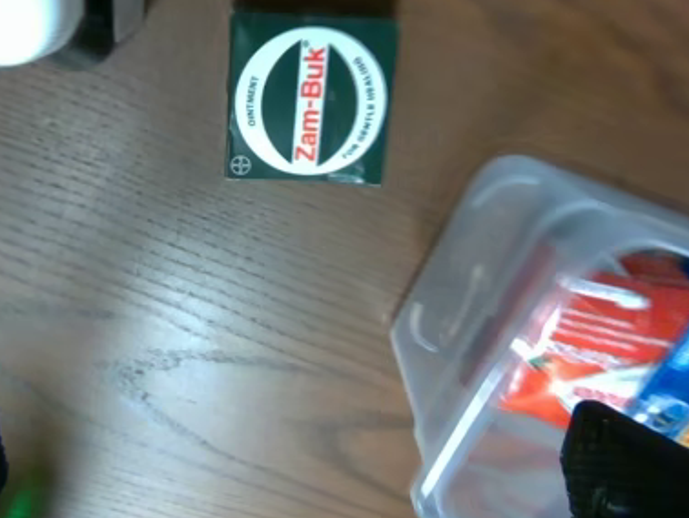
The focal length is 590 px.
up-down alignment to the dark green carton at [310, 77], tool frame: Up by 0.026 m
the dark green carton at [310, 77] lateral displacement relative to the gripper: Right by 0.015 m
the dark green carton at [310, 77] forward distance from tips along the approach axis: 0.146 m
